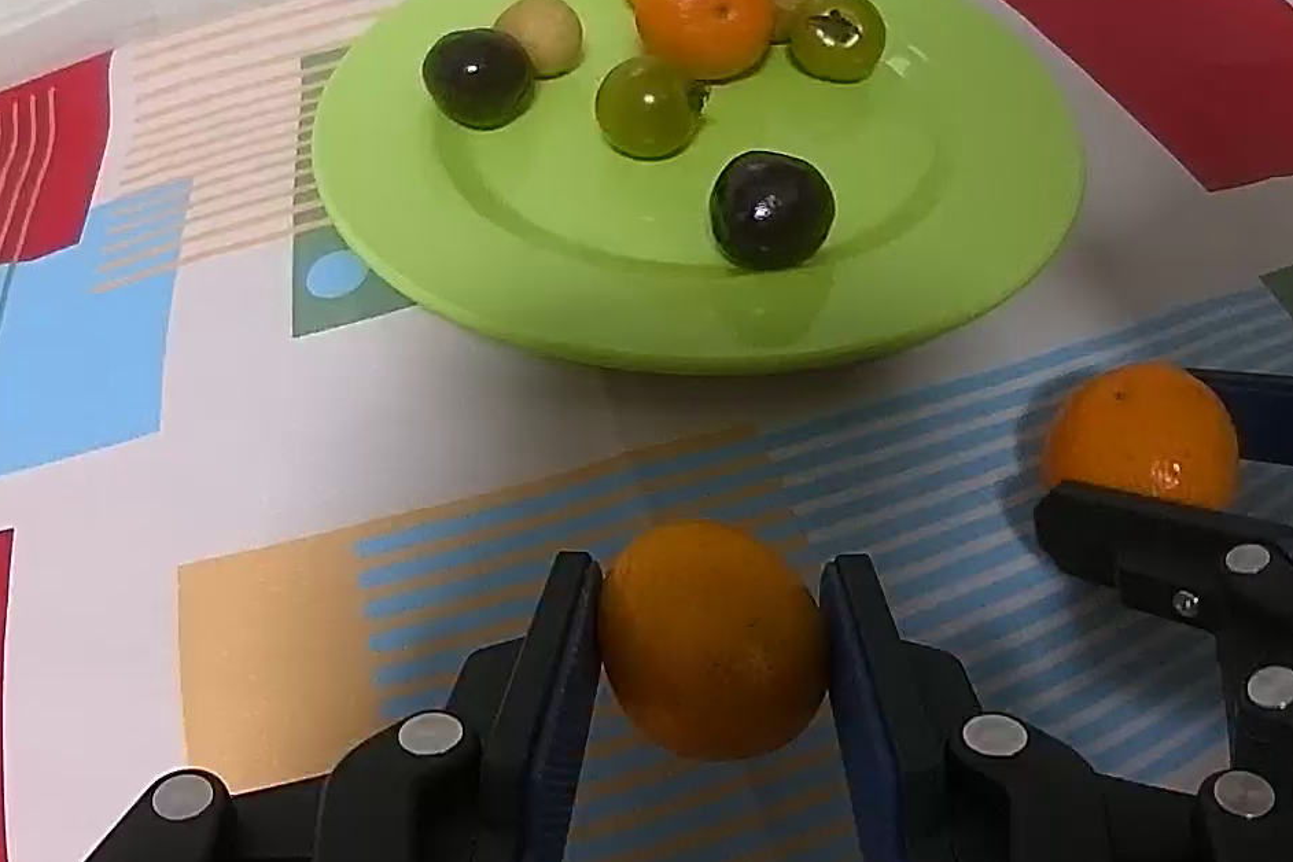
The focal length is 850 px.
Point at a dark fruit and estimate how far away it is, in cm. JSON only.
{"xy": [770, 209], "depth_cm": 17.9}
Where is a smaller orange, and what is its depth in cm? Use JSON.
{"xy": [708, 4], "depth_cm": 22.3}
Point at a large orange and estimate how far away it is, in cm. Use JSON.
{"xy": [1144, 426], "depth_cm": 13.7}
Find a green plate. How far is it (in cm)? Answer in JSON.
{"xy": [526, 234], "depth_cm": 19.5}
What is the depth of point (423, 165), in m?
0.201
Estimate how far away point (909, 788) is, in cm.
7.1
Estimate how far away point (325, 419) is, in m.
0.167
